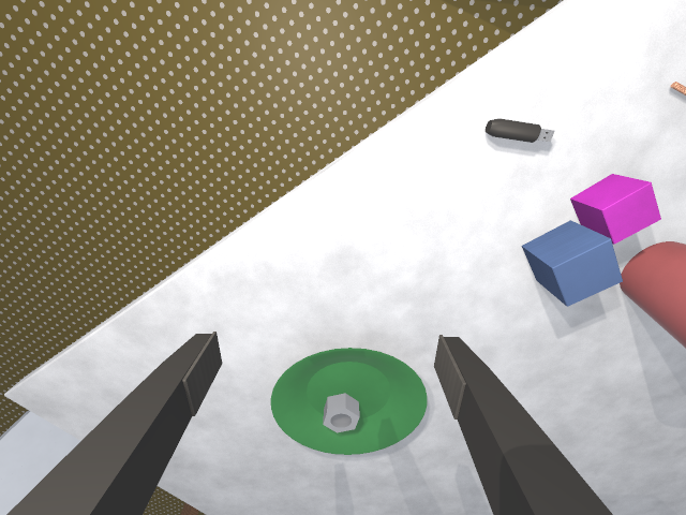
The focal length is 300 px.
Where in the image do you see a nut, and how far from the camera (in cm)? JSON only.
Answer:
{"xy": [341, 407], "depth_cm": 33.5}

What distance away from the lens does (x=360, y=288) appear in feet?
0.958

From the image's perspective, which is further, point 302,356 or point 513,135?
point 302,356

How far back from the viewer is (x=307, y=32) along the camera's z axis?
0.691 meters

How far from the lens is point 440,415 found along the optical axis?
0.376m

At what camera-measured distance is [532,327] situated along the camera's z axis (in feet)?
1.036

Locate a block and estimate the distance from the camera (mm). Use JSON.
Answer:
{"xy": [572, 262], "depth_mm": 231}

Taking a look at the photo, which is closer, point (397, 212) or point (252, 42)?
point (397, 212)

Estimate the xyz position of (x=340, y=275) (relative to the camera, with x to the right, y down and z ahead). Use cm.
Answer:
(-0.3, 1.7, 28.5)

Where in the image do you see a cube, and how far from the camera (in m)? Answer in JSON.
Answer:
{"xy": [616, 206], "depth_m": 0.221}

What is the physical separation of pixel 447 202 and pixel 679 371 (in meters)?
0.366

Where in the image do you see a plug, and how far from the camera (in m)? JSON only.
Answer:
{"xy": [518, 131], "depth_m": 0.219}

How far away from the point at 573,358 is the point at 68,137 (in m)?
1.174

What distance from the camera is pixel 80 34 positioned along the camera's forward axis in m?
0.688

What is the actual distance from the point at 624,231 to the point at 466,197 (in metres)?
0.120

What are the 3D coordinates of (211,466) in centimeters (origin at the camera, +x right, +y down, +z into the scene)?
(-18.6, 29.6, 41.9)

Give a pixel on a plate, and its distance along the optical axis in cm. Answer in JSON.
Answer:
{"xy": [363, 381], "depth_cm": 34.3}

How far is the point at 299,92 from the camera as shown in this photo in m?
0.744

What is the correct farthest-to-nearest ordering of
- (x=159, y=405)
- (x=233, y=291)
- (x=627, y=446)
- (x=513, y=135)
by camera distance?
(x=627, y=446), (x=233, y=291), (x=513, y=135), (x=159, y=405)

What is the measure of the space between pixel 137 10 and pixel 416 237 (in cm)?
85.9

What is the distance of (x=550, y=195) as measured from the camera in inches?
9.97

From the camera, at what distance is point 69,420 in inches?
14.69
